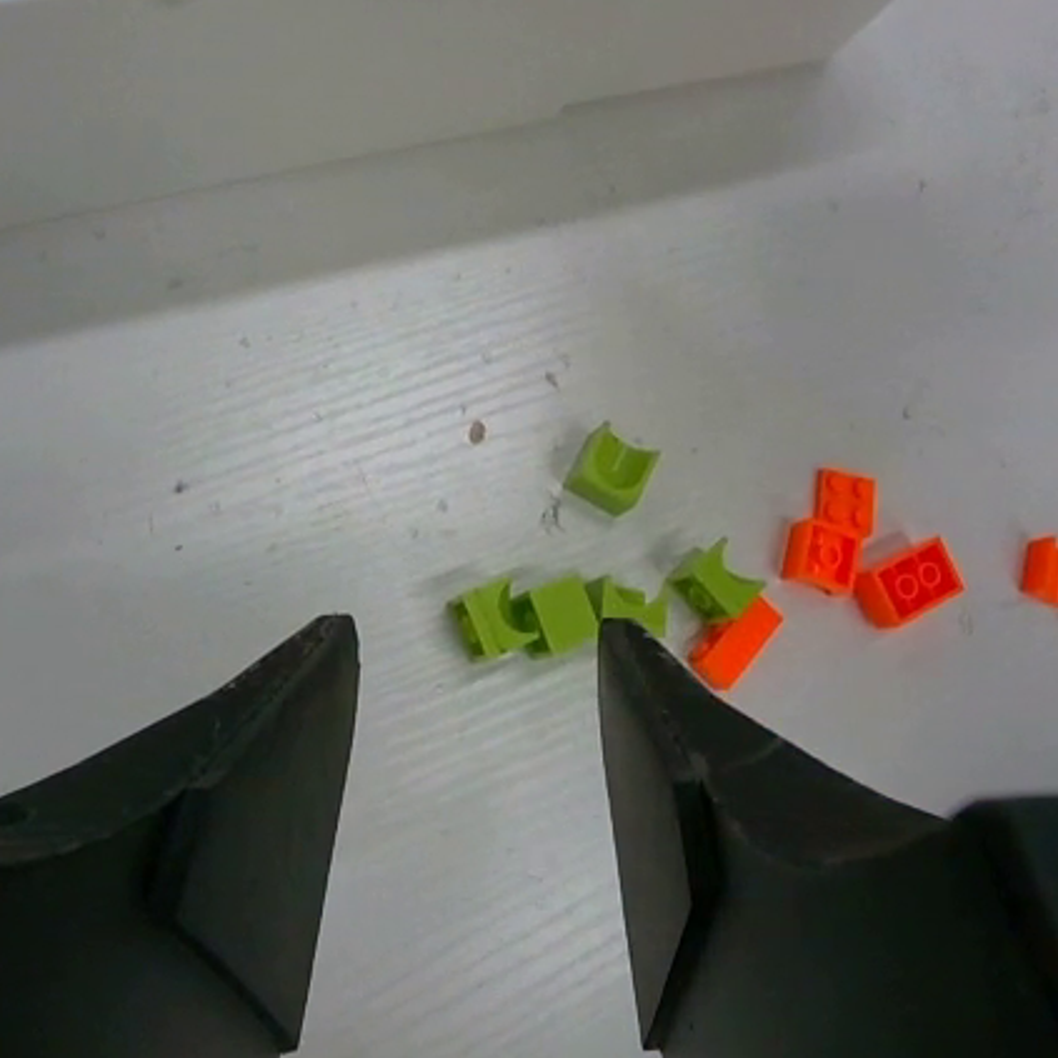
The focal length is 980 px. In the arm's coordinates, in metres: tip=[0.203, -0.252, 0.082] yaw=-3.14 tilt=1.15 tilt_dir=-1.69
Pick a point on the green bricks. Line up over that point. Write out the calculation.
Green bricks: pixel (536, 614)
Where the gripper would land: (416, 683)
Gap right in the image ≈ 0.024 m
Gap up in the image ≈ 0.014 m
Image right, in the arm's axes = (cos(yaw), sin(yaw)) = (cos(-3.14), sin(-3.14)) = (-1.000, -0.002)
Image up, in the arm's axes = (-sin(yaw), cos(yaw)) = (0.002, -1.000)
Move = gap right × image right + gap up × image up = 0.024 × (-1.000, -0.002) + 0.014 × (0.002, -1.000) = (-0.024, -0.014) m
Goal = tip + move = (0.203, -0.252) + (-0.024, -0.014) = (0.179, -0.266) m
Length of the move = √((-0.024)² + (-0.014)²) = 0.028 m
Already lined up (within 0.02 m)? 0.028 ≥ 0.02, so no
